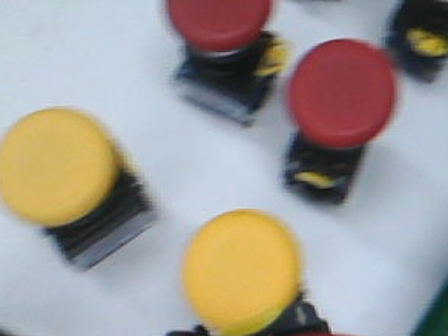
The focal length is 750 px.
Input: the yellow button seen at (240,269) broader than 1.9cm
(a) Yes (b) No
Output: (a)
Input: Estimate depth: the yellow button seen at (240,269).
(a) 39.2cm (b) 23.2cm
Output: (b)
